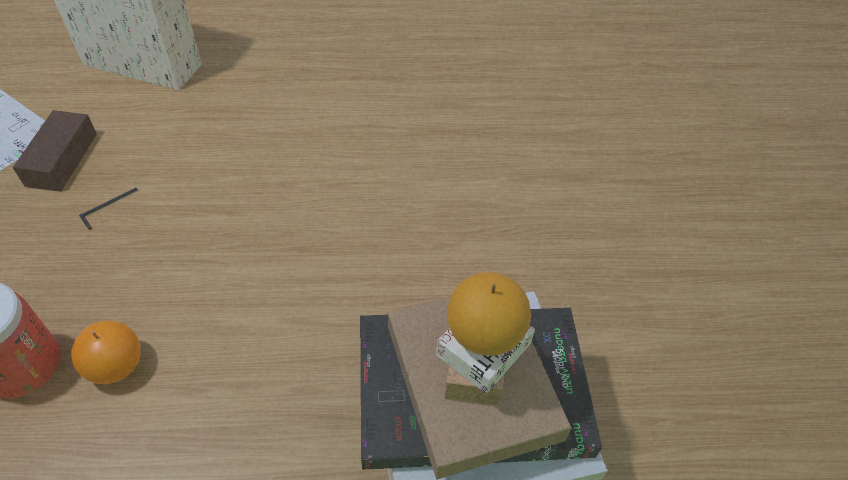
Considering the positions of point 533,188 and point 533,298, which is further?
point 533,188

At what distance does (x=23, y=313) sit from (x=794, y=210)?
880 millimetres

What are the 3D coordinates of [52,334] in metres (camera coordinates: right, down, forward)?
(-0.396, 0.101, 0.742)

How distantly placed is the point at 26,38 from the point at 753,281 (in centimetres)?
106.8

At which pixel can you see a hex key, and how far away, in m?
(103,205), 0.848 m

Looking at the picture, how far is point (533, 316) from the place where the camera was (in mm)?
665

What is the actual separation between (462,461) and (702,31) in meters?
0.855

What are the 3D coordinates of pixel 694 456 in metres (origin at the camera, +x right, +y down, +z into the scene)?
(0.264, 0.211, 0.679)

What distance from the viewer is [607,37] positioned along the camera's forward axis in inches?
42.81

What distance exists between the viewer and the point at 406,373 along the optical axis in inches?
23.57

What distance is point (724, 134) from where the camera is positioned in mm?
960

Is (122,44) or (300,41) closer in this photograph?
(122,44)

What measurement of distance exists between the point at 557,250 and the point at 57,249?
23.06 inches

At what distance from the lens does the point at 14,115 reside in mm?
943

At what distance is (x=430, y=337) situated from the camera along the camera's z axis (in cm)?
61.4

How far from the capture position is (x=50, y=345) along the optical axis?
699 mm

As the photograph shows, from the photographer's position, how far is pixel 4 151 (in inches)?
35.52

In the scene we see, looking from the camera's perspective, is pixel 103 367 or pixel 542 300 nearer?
pixel 103 367
